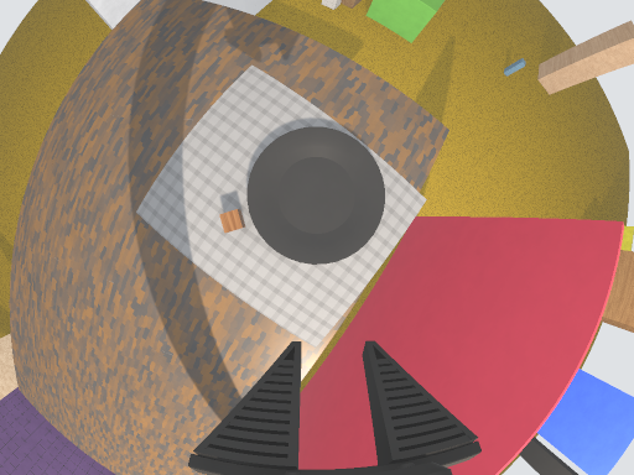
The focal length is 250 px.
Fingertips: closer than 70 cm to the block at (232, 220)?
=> Yes
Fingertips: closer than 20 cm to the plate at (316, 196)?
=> No
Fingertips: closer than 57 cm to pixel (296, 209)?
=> Yes
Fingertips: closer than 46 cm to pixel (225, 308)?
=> Yes
